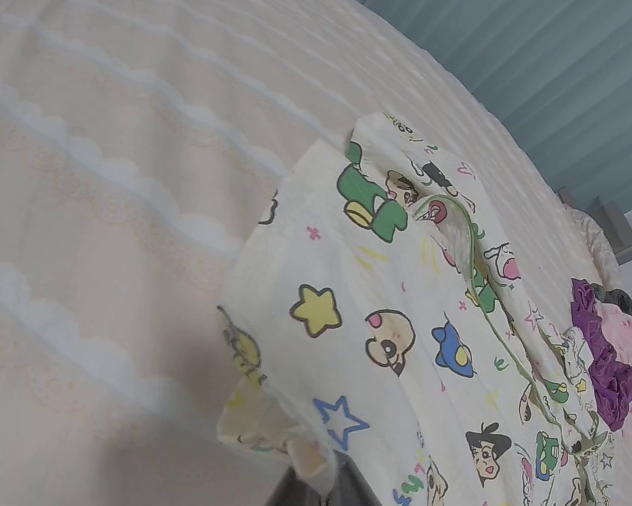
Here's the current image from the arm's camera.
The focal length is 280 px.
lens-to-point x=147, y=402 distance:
87 mm.
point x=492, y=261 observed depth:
215 mm.
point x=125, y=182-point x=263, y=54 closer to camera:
Point x=125, y=182.
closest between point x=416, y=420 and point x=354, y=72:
Point x=416, y=420.
